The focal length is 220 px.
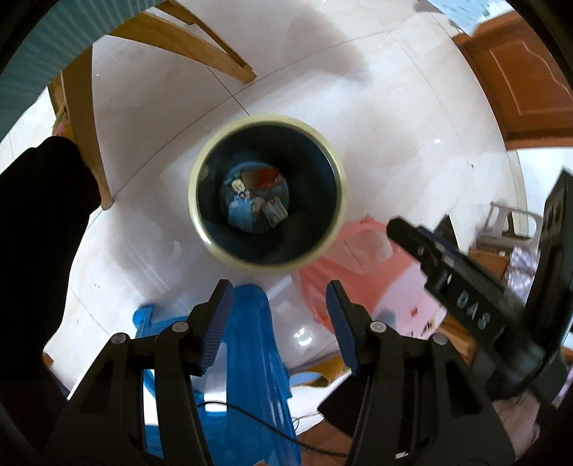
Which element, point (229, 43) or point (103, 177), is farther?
point (229, 43)

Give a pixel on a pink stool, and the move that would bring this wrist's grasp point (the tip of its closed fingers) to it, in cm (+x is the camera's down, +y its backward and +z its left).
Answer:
(358, 258), offset (6.7, -55.5, -25.1)

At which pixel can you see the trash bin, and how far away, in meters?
(267,194), 0.557 meters

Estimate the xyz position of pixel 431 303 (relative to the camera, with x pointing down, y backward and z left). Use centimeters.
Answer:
(16.9, -38.6, -33.0)

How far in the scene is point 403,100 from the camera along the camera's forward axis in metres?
0.70

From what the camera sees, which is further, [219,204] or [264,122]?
[219,204]

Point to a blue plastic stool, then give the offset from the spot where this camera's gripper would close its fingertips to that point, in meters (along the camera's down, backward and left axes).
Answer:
[247,358], offset (0.205, -0.219, 0.061)

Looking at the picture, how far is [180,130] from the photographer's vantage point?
55.7cm

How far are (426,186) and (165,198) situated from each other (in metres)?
0.94

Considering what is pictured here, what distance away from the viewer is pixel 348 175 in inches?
26.36

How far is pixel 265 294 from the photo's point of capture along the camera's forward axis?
1.997ft

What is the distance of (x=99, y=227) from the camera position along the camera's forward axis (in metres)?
0.52

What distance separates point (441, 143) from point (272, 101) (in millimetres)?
771

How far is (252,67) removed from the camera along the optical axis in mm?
572

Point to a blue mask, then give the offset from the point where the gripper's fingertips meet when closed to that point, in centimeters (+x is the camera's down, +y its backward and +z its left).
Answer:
(242, 212), offset (-7.2, -41.6, 9.7)

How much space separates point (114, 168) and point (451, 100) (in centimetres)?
153.3

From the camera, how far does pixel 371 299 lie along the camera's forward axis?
1.101 feet

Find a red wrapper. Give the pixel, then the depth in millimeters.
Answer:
(267, 176), 553 millimeters

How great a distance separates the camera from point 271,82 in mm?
591

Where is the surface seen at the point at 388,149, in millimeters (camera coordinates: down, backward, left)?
(-279, -696, -385)

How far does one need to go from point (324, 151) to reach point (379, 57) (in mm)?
748

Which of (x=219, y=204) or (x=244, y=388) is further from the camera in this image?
(x=219, y=204)
